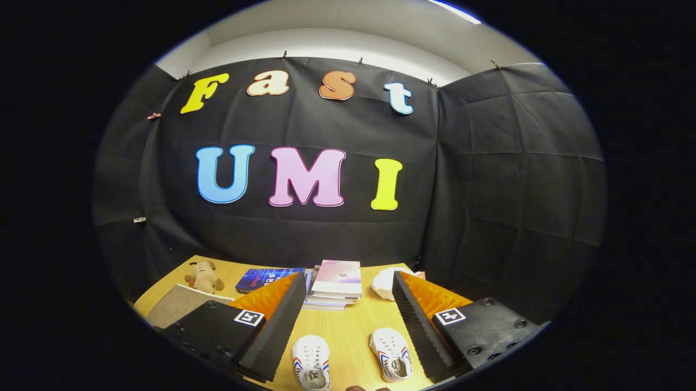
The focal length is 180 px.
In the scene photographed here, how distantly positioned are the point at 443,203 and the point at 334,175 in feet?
2.28

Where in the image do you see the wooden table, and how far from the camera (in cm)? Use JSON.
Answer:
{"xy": [348, 332], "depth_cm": 37.0}

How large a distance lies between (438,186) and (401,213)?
1.068 ft

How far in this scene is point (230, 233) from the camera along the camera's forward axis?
0.75 metres

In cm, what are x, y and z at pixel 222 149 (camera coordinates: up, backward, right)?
(31.2, -69.2, -66.4)

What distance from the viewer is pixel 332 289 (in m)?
0.48

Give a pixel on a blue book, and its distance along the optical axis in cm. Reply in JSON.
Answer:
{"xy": [263, 279], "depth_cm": 54.5}

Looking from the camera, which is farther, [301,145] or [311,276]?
[301,145]

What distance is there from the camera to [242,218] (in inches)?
30.06

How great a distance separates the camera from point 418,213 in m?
1.04

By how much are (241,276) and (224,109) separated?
0.98 meters

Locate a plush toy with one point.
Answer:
[204, 276]

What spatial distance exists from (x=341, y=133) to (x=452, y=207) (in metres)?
0.81

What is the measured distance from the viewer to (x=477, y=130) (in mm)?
785

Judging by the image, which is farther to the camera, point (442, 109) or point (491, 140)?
point (442, 109)

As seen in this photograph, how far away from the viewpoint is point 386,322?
408mm

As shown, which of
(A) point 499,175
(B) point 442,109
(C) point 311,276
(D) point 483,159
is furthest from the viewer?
(B) point 442,109

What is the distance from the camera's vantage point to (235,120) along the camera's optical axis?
0.69 meters

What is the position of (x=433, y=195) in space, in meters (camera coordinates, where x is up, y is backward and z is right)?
(0.050, -1.066, 0.521)

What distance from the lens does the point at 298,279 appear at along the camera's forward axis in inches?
4.94
